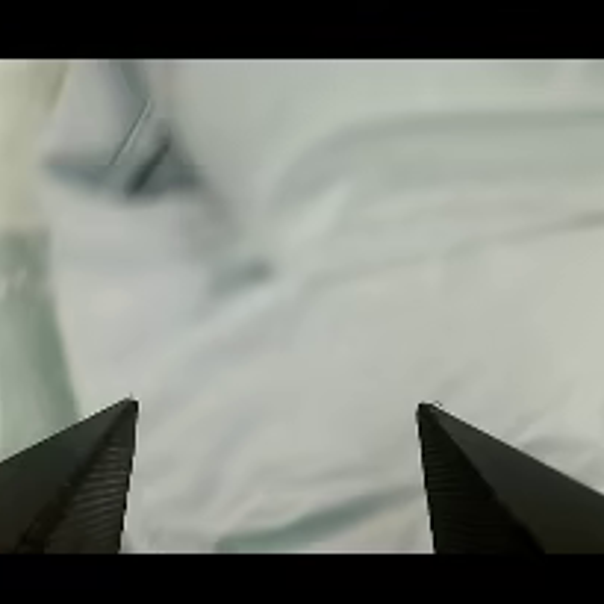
> How far is it from the spot at pixel (469, 413) over to the spot at pixel (22, 322), in centimeters?
21.0
> How far is it from the spot at pixel (570, 446) over to the spot at pixel (16, 440), in centimeters?
29.4
> How far is it from the spot at pixel (248, 240) over to the spot at pixel (33, 466), in centimeters?
15.2
